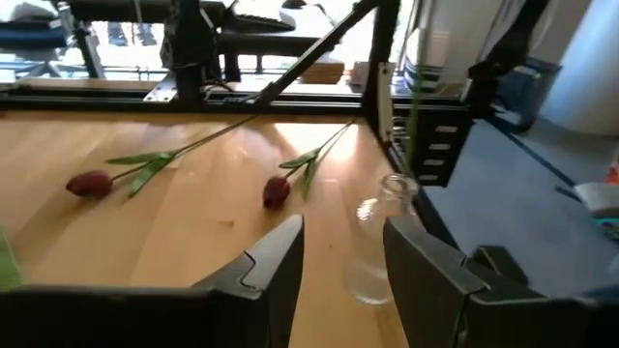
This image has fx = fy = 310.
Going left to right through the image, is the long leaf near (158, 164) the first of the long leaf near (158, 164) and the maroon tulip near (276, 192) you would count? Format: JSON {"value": "yes"}
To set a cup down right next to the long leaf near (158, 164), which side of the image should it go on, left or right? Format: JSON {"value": "left"}
